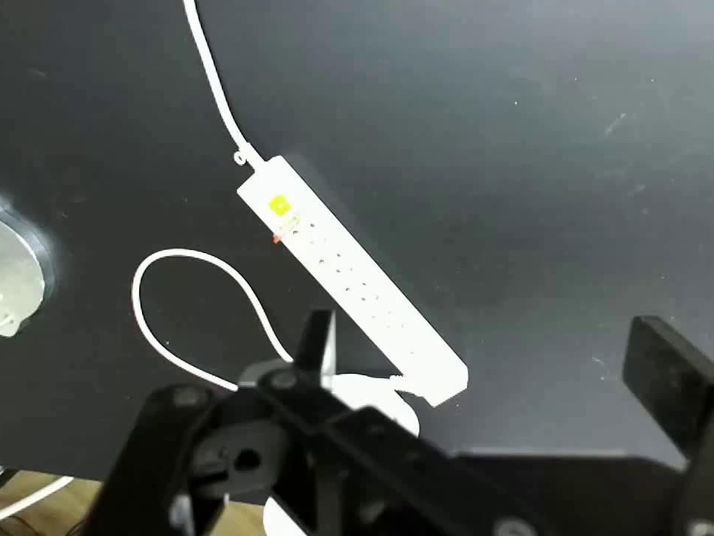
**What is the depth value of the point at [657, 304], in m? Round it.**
approx. 0.56 m

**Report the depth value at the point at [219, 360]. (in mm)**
approx. 702 mm

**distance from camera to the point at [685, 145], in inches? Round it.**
approx. 20 in

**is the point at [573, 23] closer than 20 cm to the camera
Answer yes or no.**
no

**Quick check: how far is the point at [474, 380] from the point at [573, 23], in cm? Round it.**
approx. 39 cm

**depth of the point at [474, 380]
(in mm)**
approx. 642 mm

